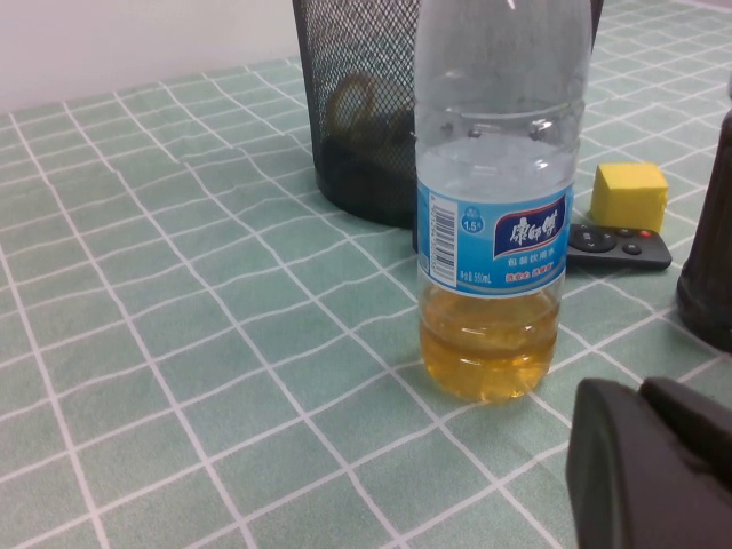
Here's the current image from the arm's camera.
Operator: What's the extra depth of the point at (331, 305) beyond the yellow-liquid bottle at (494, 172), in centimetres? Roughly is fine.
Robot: 13 cm
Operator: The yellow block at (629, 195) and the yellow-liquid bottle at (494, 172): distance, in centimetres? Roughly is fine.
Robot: 20 cm
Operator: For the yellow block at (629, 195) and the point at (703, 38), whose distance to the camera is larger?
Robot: The point at (703, 38)
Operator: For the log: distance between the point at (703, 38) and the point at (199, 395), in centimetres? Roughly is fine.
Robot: 70 cm
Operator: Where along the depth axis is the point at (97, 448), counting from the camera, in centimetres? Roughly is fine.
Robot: 31 cm
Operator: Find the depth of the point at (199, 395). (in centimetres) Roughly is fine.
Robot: 33 cm
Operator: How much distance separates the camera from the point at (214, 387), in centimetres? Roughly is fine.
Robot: 33 cm
